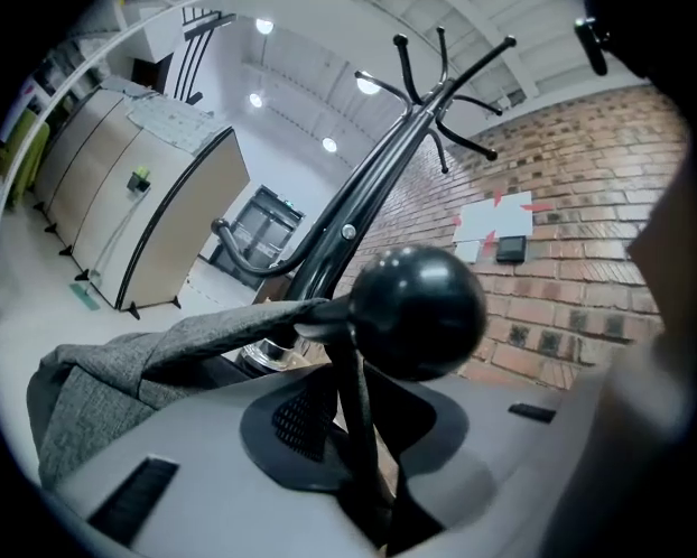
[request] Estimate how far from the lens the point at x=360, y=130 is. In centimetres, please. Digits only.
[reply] 396.2
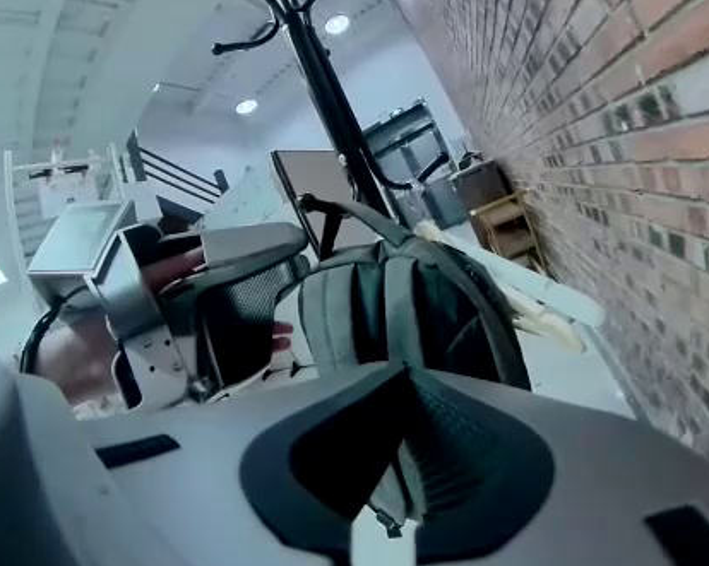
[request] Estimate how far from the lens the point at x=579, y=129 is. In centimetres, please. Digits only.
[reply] 40.3
